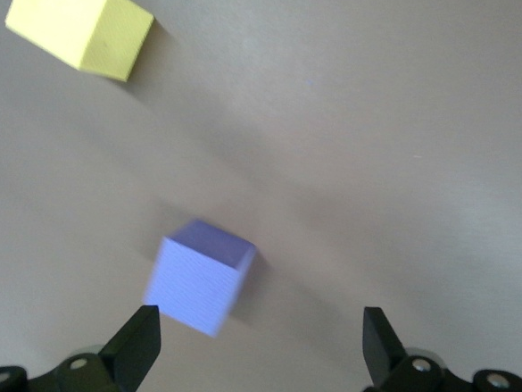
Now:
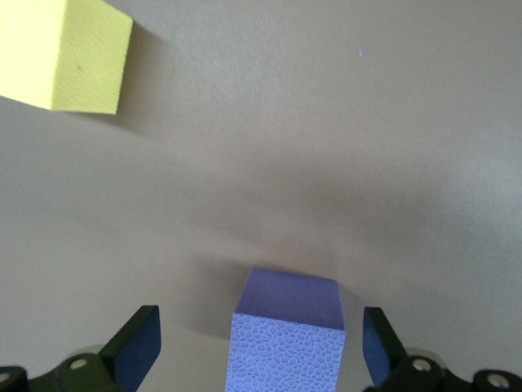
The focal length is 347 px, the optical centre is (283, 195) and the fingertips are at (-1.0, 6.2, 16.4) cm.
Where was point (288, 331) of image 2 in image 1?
[201, 262]
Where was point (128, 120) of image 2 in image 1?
[133, 87]
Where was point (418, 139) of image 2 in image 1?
[338, 155]
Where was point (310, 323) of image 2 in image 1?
[218, 260]
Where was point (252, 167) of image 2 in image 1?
[213, 143]
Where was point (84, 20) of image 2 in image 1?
[116, 14]
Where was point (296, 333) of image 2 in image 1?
[206, 264]
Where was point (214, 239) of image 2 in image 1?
[173, 189]
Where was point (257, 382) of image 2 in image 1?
[169, 290]
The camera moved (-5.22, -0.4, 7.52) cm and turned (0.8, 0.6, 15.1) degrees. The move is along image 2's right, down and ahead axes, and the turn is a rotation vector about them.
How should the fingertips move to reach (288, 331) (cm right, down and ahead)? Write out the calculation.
Same point in image 1: (201, 262)
Lens distortion: small
With the camera's turn undone = (201, 262) rotated by (-0.8, -0.6, -15.1) degrees = (218, 287)
Shift in x = 218 - 288 = -70 px
Pixels from centre = 218 - 283 = -65 px
Depth = (focal length * move right - pixels from centre * move ahead) / shift = (347 * (-5.22) - (-65) * 7.52) / (-70) = (-1811.34 - (-488.8)) / (-70) = -1322.54 / (-70) = 18.9 cm
Right of the camera = (x - centre x) * depth / focal length = (288 - 283) * 18.9 / 347 = 0.3 cm
Down from the camera = (y - centre y) * depth / focal length = (331 - 195) * 18.9 / 347 = 7.4 cm
From the fingertips = (right, down, depth) - fingertips = (0.3, 7.4, 18.9) - (-1.0, 6.2, 16.4) = (1.3, 1.2, 2.5) cm
Between the fingers? no
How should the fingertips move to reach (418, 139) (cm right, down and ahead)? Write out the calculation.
Same point in image 1: (338, 155)
Lens distortion: small
With the camera's turn undone = (338, 155) rotated by (-0.8, -0.6, -15.1) degrees = (323, 147)
Shift in x = 323 - 418 = -95 px
Pixels from centre = 323 - 283 = 40 px
Depth = (focal length * move right - pixels from centre * move ahead) / shift = (347 * (-5.22) - 40 * 7.52) / (-95) = (-1811.34 - 300.8) / (-95) = -2112.14 / (-95) = 22.2 cm
Right of the camera = (x - centre x) * depth / focal length = (418 - 283) * 22.2 / 347 = 8.6 cm
Down from the camera = (y - centre y) * depth / focal length = (139 - 195) * 22.2 / 347 = -3.6 cm
From the fingertips = (right, down, depth) - fingertips = (8.6, -3.6, 22.2) - (-1.0, 6.2, 16.4) = (9.6, -9.8, 5.8) cm
Between the fingers? no
